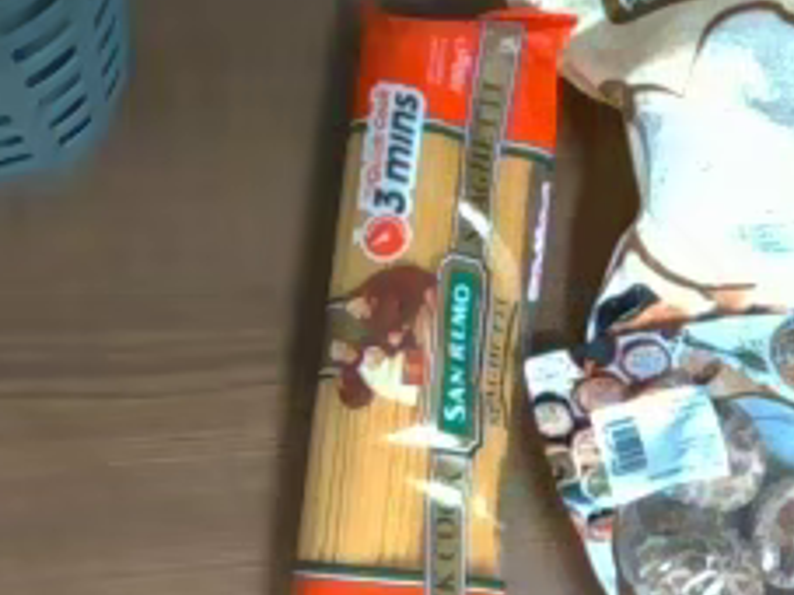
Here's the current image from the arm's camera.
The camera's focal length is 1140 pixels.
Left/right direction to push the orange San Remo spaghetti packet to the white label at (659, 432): right.
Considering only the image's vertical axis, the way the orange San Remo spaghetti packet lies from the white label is up.
